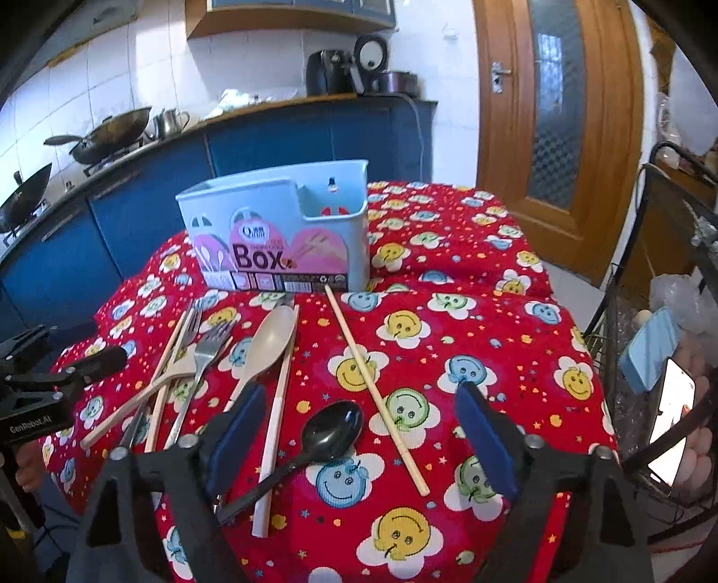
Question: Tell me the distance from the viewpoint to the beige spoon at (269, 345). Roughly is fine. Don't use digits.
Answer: Eighteen centimetres

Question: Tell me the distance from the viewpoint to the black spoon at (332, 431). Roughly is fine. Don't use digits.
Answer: Thirteen centimetres

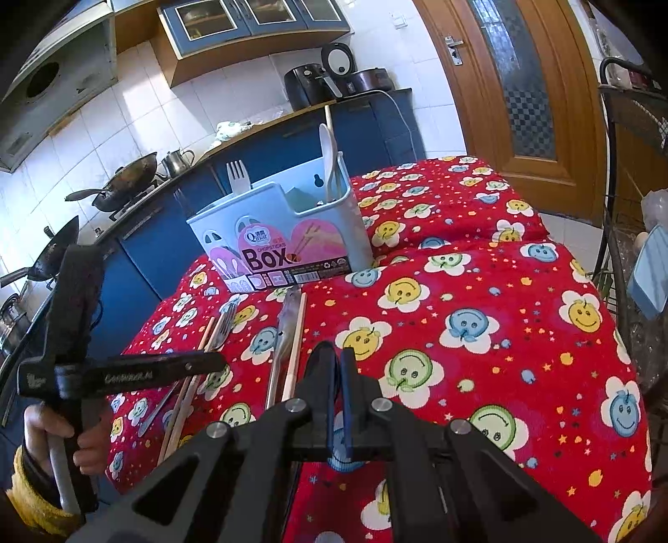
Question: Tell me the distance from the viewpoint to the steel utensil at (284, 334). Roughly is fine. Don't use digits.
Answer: Twenty centimetres

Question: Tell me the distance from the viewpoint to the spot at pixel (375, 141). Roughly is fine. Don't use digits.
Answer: One hundred eleven centimetres

